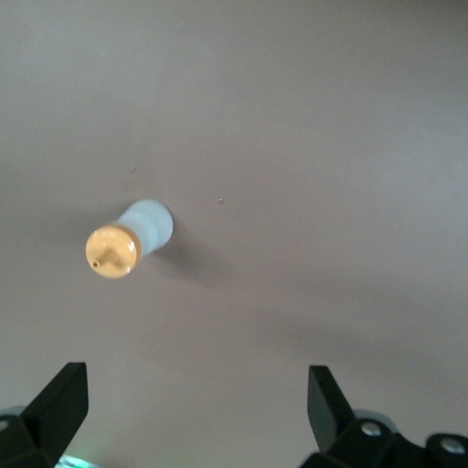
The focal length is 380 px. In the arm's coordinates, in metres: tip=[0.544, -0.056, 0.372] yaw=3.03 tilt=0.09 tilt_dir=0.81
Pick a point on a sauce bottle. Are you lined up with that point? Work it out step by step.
Sauce bottle: pixel (131, 237)
Where the gripper would land: (229, 228)
Offset right in the picture ≈ -0.094 m
Offset up in the picture ≈ 0.017 m (as if seen from straight overhead; perspective puts the point's pixel below the landing spot)
Picture right, in the arm's axes = (cos(yaw), sin(yaw)) = (cos(3.03), sin(3.03)) = (-0.994, 0.111)
Picture up, in the arm's axes = (-sin(yaw), cos(yaw)) = (-0.111, -0.994)
Move = offset right × picture right + offset up × picture up = -0.094 × (-0.994, 0.111) + 0.017 × (-0.111, -0.994) = (0.092, -0.027) m
New position = tip + move = (0.544, -0.056) + (0.092, -0.027) = (0.636, -0.083) m
Length of the move = √(0.092² + (-0.027)²) = 0.096 m
Lined up (within 0.02 m)? 0.096 ≥ 0.02, so no
